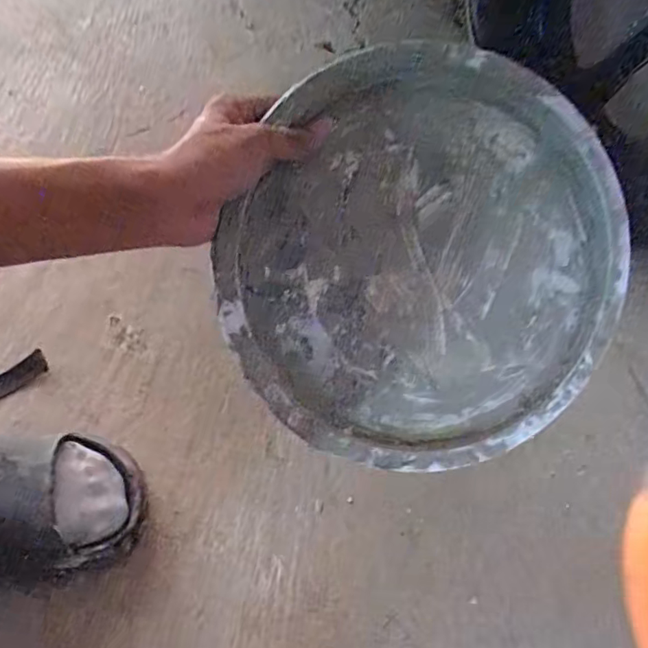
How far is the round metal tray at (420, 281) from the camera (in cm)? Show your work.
Edge pixels: (420, 40), (420, 472)
Actual size ≈ 31.3 cm
Size in pixels = 472 − 40 = 432 px
Focal length ≈ 540 px
Distance = focal length × actual size / size in pixels = 540 × 31.3 / 432 = 39.1 cm
